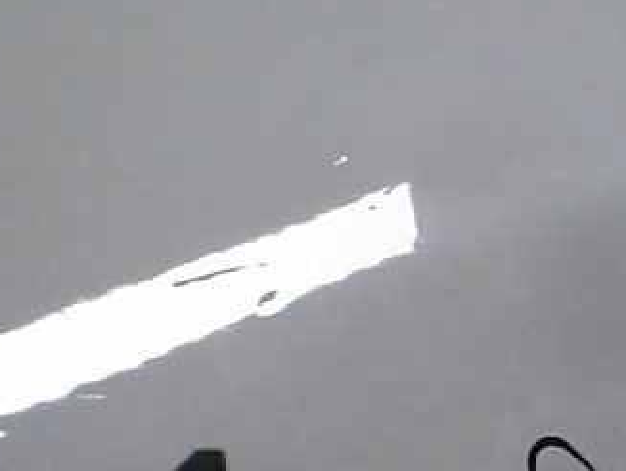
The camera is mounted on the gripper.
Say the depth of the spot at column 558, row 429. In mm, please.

About 255mm.

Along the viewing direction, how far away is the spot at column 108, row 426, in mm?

About 233mm.

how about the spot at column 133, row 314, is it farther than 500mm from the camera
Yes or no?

No.

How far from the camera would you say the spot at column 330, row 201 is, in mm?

About 280mm.

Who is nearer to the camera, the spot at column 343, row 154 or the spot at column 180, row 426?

The spot at column 180, row 426.

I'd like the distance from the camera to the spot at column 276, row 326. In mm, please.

About 256mm.

